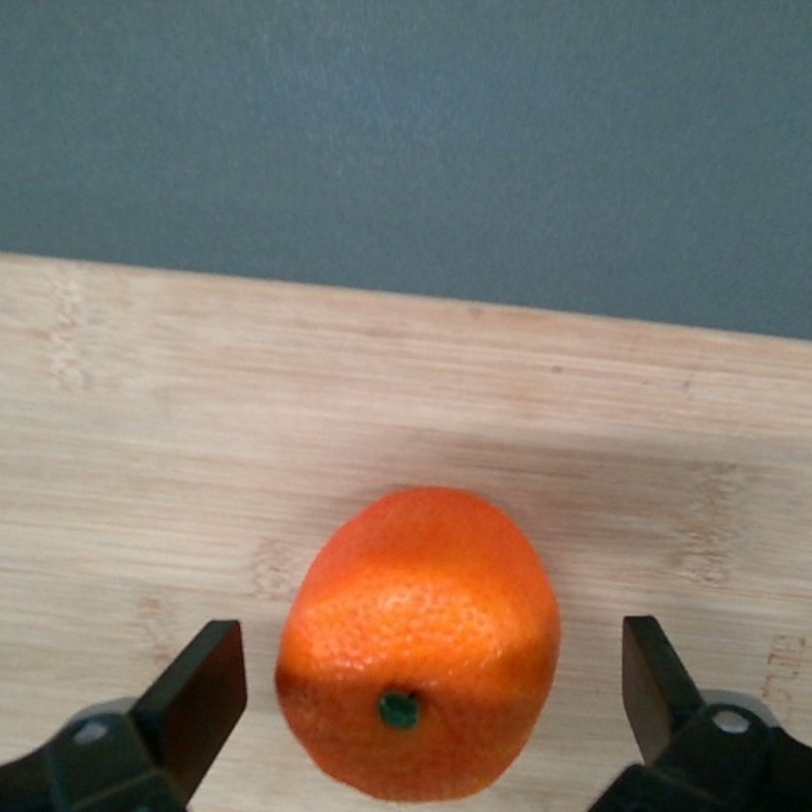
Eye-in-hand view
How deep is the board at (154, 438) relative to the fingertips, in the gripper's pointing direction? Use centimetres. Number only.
2.5
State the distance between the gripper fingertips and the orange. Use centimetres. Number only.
3.5
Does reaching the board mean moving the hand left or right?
left
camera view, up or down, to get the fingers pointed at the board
up
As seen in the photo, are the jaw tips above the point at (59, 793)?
yes
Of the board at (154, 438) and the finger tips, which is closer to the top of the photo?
the board at (154, 438)
